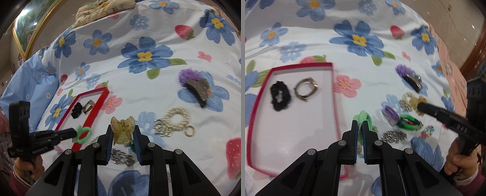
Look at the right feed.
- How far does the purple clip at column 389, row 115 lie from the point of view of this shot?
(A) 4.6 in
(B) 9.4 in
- (B)
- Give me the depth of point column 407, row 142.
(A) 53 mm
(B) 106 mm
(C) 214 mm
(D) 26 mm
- (C)
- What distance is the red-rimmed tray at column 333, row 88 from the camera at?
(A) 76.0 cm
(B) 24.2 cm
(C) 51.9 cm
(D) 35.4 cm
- (B)
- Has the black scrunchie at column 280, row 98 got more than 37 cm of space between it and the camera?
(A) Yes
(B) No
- (B)
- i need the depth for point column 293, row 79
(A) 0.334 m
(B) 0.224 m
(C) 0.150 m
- (B)
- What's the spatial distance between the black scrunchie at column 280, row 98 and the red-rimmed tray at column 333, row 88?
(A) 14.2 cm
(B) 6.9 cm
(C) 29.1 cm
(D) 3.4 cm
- (A)
